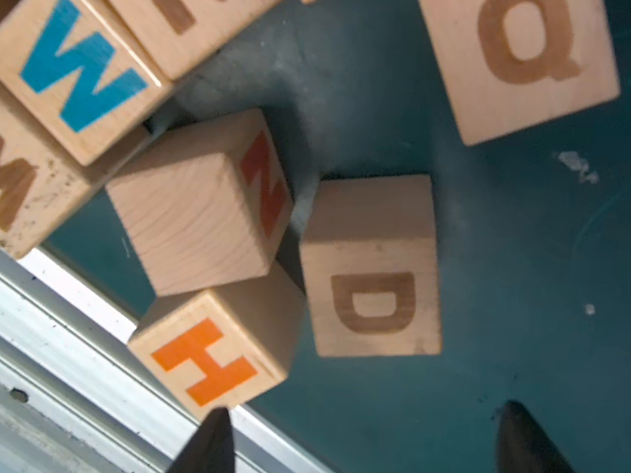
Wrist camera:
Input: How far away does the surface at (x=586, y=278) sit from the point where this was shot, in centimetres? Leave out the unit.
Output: 13.9
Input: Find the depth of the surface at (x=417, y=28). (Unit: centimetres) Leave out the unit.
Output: 11.4
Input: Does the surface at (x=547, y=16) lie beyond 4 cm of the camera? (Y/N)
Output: Y
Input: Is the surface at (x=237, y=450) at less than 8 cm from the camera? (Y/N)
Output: N
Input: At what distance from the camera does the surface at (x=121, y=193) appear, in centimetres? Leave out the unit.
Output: 11.2
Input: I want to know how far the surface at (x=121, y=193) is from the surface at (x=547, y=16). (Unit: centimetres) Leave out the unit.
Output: 9.1
